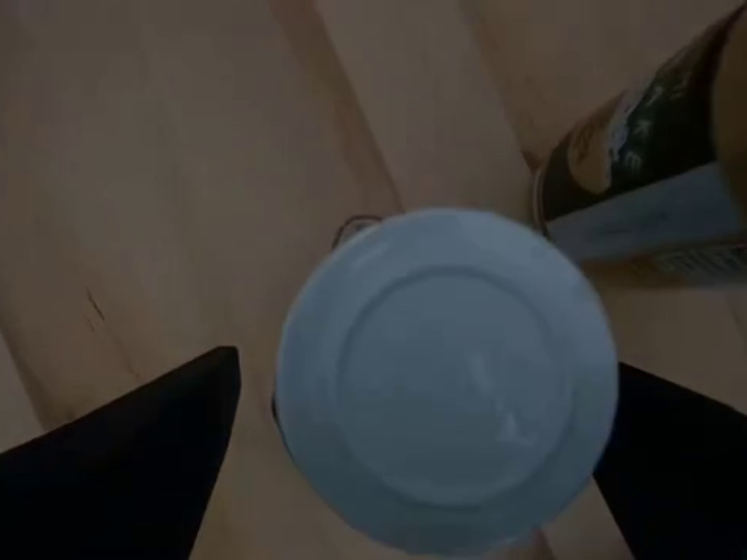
| the white-lidded jar @ <447, 381> from gripper fingertips | 4.9 centimeters |
